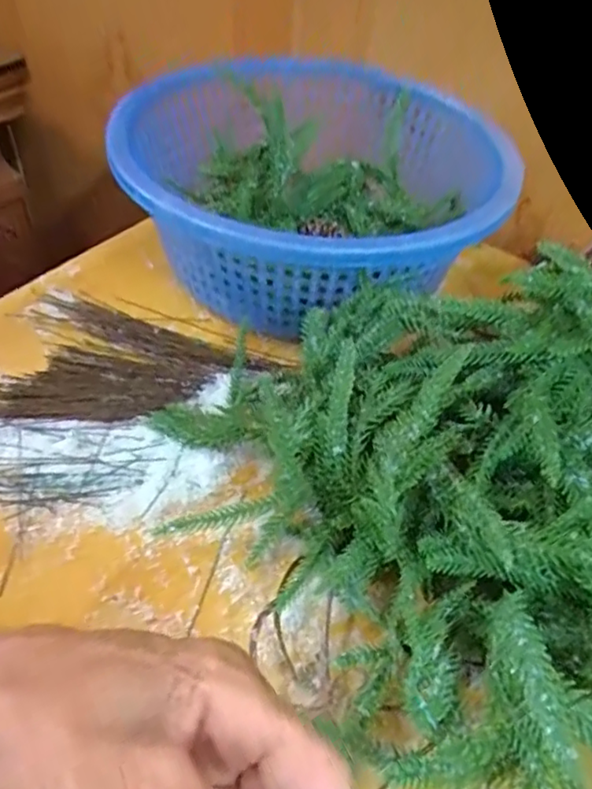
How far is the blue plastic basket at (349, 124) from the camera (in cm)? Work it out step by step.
Edges: (109, 171), (524, 171)
Actual size ~ 30.6 cm
Apparent size = 524 - 109 = 415 px
Focal length ~ 630 px
Depth = focal length * actual size / apparent size = 630 * 30.6 / 415 = 46.5 cm
